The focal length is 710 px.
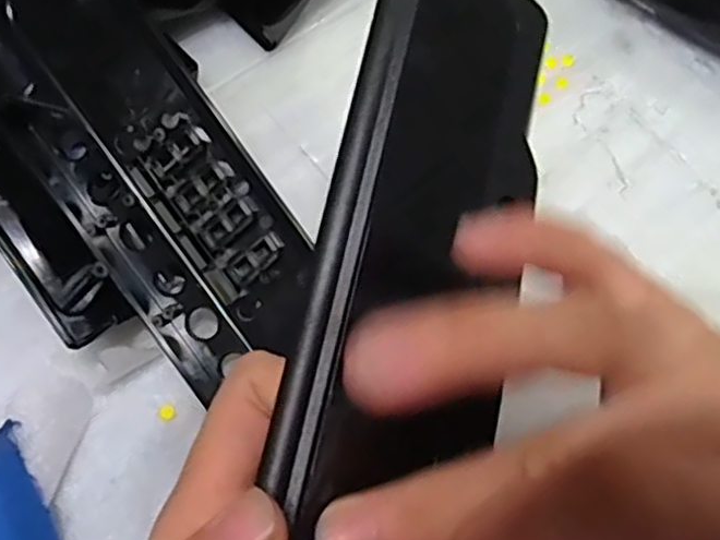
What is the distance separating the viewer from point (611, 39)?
365 millimetres

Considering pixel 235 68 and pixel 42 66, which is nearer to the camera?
pixel 42 66

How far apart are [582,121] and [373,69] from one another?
0.668 ft

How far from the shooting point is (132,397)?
0.299 metres

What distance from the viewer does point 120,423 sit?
0.968 ft

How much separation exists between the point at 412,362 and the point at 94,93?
0.216 meters

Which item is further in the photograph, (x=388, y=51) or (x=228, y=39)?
(x=228, y=39)

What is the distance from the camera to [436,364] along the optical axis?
4.71 inches

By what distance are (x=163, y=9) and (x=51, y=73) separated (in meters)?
0.076

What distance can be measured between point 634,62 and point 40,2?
274mm

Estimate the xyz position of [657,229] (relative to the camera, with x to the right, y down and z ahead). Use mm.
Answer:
(139, -19, 329)

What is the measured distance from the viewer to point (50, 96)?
0.286 meters

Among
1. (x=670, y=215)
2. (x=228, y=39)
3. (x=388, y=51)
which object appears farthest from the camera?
(x=228, y=39)

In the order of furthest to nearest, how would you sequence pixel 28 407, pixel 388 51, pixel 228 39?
pixel 228 39
pixel 28 407
pixel 388 51

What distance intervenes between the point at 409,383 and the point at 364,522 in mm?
41

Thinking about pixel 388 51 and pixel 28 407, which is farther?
pixel 28 407

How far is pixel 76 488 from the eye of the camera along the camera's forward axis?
0.280m

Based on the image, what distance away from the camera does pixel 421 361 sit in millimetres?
120

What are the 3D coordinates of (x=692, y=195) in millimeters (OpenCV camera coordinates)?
(155, -34, 329)

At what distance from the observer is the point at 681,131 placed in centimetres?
34.1

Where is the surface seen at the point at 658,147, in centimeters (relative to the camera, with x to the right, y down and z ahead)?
(14.2, -5.8, 33.6)

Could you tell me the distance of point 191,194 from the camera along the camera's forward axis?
27.4 cm

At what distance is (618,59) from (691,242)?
0.334ft
